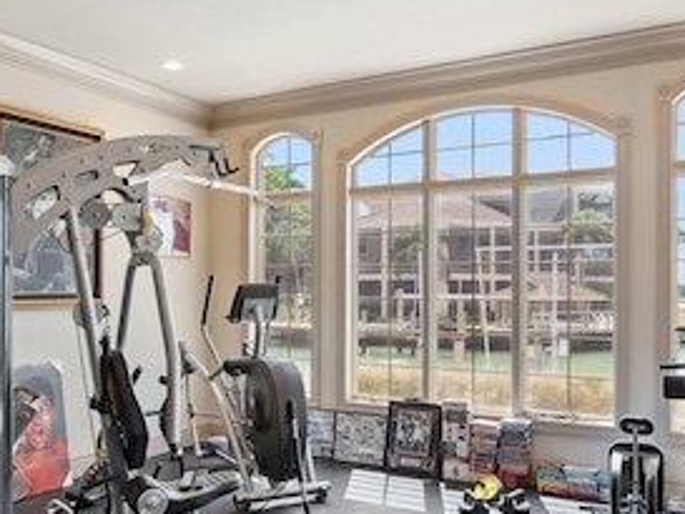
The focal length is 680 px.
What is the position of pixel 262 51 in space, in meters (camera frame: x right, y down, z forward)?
(-0.60, -1.46, 4.95)

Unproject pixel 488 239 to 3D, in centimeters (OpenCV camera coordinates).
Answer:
(112, -12, 542)

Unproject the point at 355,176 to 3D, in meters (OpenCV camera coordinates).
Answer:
(0.09, -0.68, 5.95)

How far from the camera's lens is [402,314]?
5700 millimetres

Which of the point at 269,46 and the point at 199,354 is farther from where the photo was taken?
the point at 199,354

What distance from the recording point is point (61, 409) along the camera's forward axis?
15.2 feet

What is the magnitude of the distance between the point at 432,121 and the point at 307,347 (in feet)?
7.26

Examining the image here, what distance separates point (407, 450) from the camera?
205 inches

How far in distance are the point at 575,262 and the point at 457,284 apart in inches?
35.7

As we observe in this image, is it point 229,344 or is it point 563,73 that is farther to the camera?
point 229,344

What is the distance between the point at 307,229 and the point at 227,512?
8.97ft

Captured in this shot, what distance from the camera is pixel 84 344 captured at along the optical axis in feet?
9.03

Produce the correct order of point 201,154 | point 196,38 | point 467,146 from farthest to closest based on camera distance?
point 467,146
point 196,38
point 201,154

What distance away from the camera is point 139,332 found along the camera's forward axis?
551cm

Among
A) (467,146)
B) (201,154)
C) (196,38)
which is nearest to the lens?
(201,154)

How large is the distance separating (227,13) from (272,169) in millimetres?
2180

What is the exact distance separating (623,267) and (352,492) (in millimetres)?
2455

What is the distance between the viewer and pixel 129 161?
278 centimetres

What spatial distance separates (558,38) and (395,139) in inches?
59.1

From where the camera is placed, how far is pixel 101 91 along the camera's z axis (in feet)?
17.4

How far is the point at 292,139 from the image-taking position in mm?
6255

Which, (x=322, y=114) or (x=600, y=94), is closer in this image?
(x=600, y=94)

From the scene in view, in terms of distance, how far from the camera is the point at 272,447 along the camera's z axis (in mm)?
4414
